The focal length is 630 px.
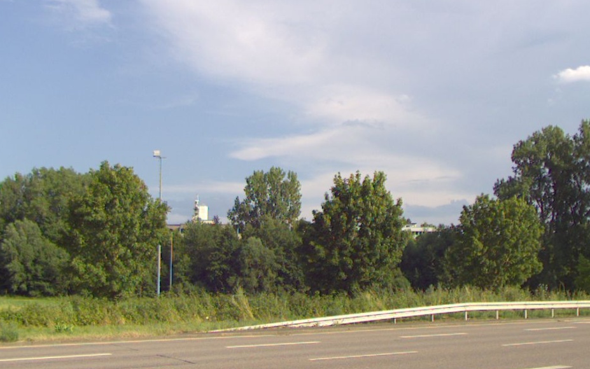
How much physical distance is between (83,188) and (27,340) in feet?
56.8

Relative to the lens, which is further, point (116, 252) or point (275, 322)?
point (116, 252)

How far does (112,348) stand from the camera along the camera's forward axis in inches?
538

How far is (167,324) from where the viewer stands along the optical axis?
1910 centimetres

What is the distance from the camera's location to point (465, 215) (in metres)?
49.8

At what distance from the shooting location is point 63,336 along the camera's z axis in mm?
16138

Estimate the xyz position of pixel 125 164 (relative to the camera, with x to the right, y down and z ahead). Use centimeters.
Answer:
(-905, -102, 3326)

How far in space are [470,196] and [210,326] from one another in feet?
114

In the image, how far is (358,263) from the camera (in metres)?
39.0

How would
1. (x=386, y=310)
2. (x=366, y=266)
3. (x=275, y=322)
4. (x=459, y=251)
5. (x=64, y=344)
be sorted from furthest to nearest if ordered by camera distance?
(x=459, y=251)
(x=366, y=266)
(x=386, y=310)
(x=275, y=322)
(x=64, y=344)

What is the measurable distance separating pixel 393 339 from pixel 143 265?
66.4 feet

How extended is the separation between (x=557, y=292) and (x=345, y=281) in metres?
12.3

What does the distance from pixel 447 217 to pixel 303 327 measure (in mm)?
33781

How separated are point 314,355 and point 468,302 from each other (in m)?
16.2

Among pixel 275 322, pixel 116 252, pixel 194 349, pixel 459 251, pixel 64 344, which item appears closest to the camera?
pixel 194 349

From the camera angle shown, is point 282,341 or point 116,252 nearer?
point 282,341

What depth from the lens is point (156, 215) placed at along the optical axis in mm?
33279

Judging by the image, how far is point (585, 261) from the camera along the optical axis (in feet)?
189

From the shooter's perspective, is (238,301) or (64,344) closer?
(64,344)

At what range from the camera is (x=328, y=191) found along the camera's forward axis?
137 ft

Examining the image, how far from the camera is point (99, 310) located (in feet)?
72.4

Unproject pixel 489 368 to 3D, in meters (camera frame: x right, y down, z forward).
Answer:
(3.13, 2.86, 10.06)

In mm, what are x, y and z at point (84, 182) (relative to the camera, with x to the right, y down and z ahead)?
(-10877, -119, 31867)
